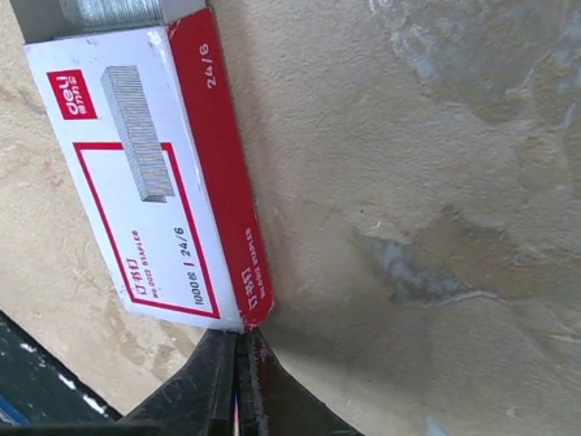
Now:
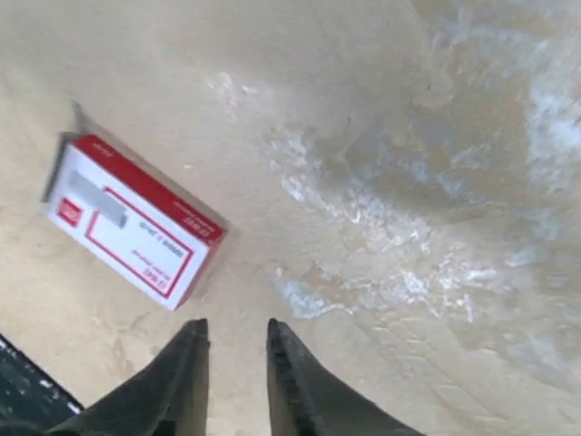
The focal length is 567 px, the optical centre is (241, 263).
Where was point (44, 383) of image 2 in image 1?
[26, 346]
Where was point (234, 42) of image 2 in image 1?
out of view
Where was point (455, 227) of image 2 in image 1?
out of view
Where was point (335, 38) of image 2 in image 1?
out of view
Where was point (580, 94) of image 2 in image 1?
out of view
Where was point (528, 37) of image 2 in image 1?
out of view
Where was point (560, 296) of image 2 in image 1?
out of view
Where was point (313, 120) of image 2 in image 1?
out of view
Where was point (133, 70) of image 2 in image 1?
out of view
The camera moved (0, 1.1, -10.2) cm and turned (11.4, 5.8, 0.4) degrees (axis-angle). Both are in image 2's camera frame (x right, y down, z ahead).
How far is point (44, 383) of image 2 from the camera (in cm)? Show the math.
In image 1: (26, 346)
Lens distortion: small
With the camera's turn undone = (26, 346) rotated by (-11.4, -5.8, -0.4) degrees = (-55, 475)
Parallax in x = -55 - 44 = -99 px
Pixels from centre = -55 - 241 = -296 px
Depth = (focal length * move right - pixels from centre * move ahead) / parallax = (567 * 0 - (-296) * (-10.2)) / (-99) = (0 - 3019.2) / (-99) = -3019.2 / (-99) = 30.5 cm
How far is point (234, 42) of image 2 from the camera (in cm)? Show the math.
In image 1: out of view, so can't triangulate
Estimated depth: about 18.7 cm
